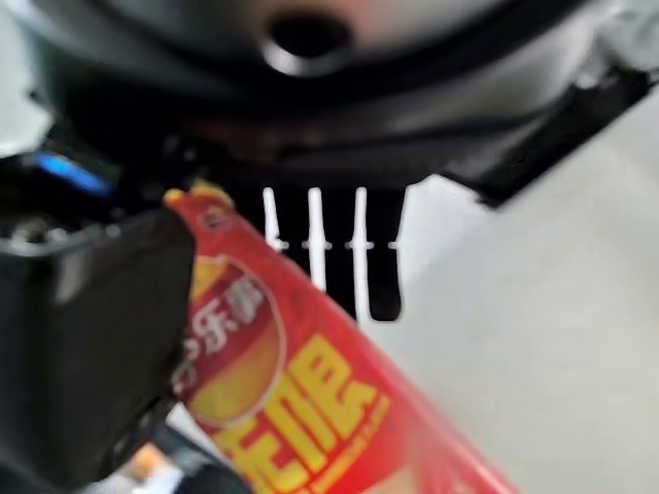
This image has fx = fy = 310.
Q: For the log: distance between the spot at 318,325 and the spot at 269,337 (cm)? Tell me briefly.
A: Looks like 1.3 cm.
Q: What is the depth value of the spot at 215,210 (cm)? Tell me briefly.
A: Estimated at 8.6 cm.
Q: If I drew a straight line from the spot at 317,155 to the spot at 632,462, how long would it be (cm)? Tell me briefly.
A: Close to 23.5 cm.
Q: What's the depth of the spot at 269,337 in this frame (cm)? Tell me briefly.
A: I'd say 7.9 cm.
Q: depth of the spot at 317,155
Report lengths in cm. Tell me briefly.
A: About 6.4 cm from the camera.
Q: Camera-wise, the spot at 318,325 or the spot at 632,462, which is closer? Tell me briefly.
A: That's the spot at 318,325.
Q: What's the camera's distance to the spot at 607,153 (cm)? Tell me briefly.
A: I'd say 29.8 cm.
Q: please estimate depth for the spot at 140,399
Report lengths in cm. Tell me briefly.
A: It's 7.1 cm away.
